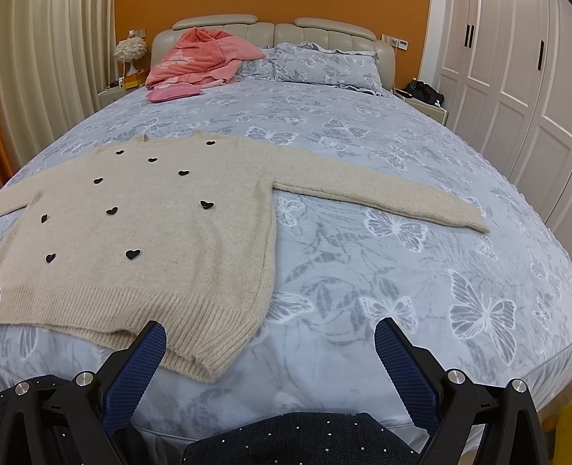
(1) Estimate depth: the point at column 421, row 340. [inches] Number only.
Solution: 9.5
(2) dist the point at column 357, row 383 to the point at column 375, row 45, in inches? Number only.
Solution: 86.8
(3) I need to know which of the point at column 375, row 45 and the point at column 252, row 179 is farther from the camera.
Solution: point at column 375, row 45
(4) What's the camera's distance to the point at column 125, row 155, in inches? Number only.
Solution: 20.5
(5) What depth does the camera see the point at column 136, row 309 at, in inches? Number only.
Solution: 9.5
